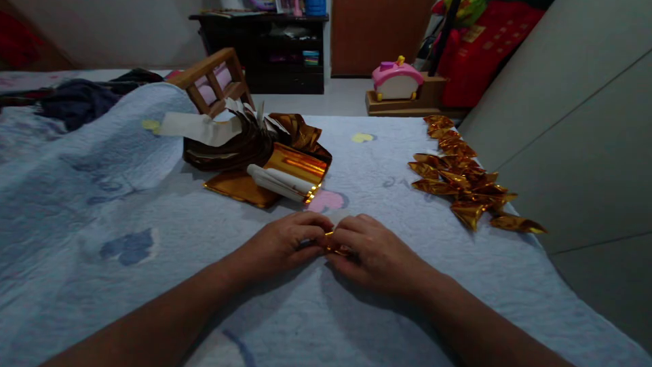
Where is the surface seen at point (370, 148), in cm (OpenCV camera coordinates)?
(10.1, -10.6, 46.6)

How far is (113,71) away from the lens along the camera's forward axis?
853 mm

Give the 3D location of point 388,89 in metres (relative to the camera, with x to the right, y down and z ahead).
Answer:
(0.310, -0.617, 0.957)

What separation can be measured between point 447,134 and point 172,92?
2.346ft

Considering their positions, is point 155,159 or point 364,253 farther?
point 155,159

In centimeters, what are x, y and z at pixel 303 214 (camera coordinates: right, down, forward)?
(-3.0, 5.3, 29.8)

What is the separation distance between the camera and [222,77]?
0.854m

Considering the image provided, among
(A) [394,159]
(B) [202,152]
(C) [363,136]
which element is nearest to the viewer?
(B) [202,152]

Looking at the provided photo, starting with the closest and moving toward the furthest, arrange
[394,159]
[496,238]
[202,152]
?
[496,238] < [202,152] < [394,159]

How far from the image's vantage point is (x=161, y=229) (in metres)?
0.341

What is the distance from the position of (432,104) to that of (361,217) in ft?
3.616

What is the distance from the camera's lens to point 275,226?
0.273 meters

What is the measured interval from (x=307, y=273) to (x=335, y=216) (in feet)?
0.347

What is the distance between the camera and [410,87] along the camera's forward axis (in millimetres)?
960

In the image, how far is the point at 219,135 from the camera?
39.5 cm

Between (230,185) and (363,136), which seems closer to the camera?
(230,185)

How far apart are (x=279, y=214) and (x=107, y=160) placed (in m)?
0.361

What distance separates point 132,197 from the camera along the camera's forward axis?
16.13 inches

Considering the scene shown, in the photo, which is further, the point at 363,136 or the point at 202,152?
the point at 363,136

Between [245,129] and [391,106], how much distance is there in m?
0.936

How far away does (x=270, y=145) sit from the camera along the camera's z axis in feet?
1.298

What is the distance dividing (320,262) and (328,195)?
0.444 feet

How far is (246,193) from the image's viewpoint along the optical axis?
379mm
